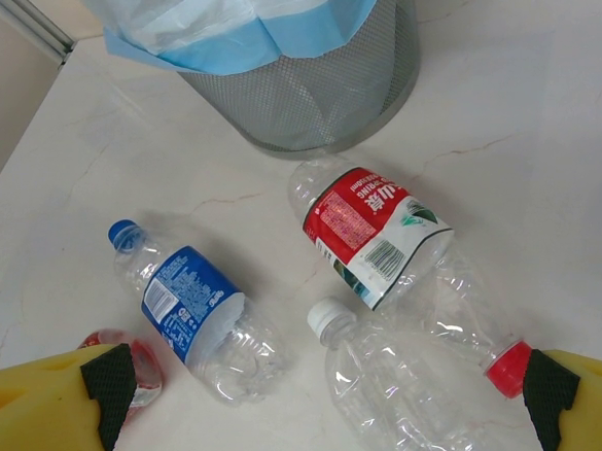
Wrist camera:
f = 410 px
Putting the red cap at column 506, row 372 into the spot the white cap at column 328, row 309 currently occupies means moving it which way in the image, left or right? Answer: left
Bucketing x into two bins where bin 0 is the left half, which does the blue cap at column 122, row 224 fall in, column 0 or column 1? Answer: column 0
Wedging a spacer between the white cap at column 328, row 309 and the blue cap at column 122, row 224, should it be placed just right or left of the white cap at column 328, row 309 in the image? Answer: left
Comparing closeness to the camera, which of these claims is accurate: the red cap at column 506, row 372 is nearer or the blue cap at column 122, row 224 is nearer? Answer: the red cap is nearer
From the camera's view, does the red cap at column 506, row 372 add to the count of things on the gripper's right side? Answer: yes
